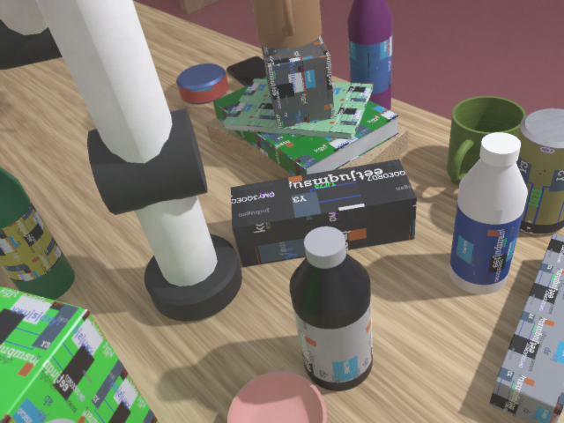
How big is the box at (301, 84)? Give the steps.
Actual span ~ 9.2 cm
Edges: (295, 48), (308, 123)
Apparent span = sqrt((308 - 295)**2 + (123 - 48)**2) = 76 px
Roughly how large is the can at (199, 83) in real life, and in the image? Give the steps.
Actual span ~ 8.2 cm
Edges: (179, 89), (227, 77)
Apparent span = sqrt((227 - 179)**2 + (89 - 77)**2) = 49 px
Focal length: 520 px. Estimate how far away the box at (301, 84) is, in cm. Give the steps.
Distance from the camera = focal length * actual span / apparent span = 520 * 9.2 / 76 = 62.9 cm
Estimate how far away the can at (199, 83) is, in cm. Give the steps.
Distance from the camera = focal length * actual span / apparent span = 520 * 8.2 / 49 = 87.0 cm
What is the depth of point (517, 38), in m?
2.21
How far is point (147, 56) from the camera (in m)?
0.38
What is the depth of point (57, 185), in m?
0.75
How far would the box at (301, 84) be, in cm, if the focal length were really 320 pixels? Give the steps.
Distance from the camera = focal length * actual span / apparent span = 320 * 9.2 / 76 = 38.7 cm
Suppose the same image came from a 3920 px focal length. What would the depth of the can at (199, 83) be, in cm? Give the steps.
Distance from the camera = focal length * actual span / apparent span = 3920 * 8.2 / 49 = 656.0 cm
